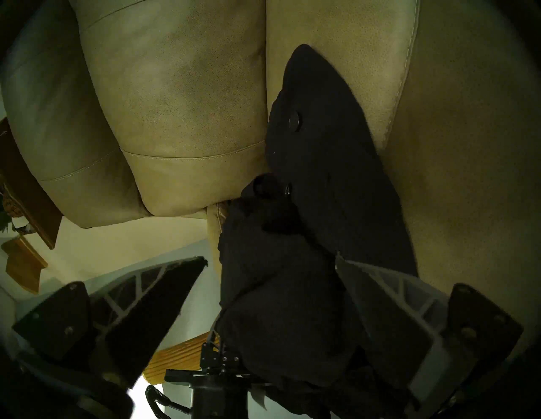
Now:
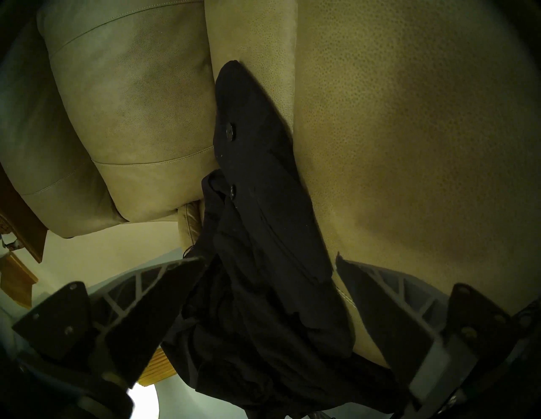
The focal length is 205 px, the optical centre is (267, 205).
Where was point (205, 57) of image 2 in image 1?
[259, 47]
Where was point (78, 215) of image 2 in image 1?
[101, 205]
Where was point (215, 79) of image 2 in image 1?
[268, 71]
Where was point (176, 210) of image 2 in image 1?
[205, 208]
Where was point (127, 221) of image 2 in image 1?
[152, 214]
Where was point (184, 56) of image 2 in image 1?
[238, 44]
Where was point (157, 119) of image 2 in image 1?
[200, 111]
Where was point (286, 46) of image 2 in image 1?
[400, 47]
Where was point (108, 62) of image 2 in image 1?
[153, 42]
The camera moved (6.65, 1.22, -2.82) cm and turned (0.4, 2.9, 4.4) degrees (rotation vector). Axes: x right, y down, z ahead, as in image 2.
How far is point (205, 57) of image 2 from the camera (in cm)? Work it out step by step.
Same point in image 1: (259, 47)
Lens distortion: too large to triangulate
Estimated depth ≈ 35.4 cm
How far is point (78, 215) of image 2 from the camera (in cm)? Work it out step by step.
Same point in image 1: (101, 205)
Lens distortion: too large to triangulate
Estimated depth ≈ 50.5 cm
